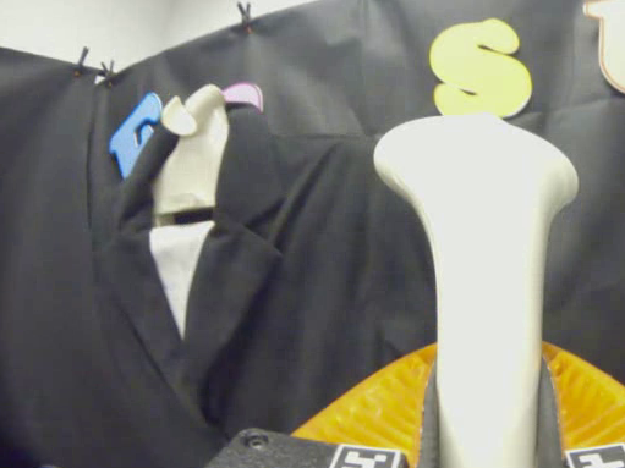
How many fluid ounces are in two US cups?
16 fluid ounces
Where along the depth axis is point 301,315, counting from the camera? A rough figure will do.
29 centimetres.
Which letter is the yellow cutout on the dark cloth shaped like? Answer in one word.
S
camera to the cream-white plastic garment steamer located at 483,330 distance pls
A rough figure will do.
11 centimetres.
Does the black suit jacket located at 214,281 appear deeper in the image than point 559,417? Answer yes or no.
Yes.
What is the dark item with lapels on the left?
A black suit jacket
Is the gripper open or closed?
The gripper is closed around a cream-white object.
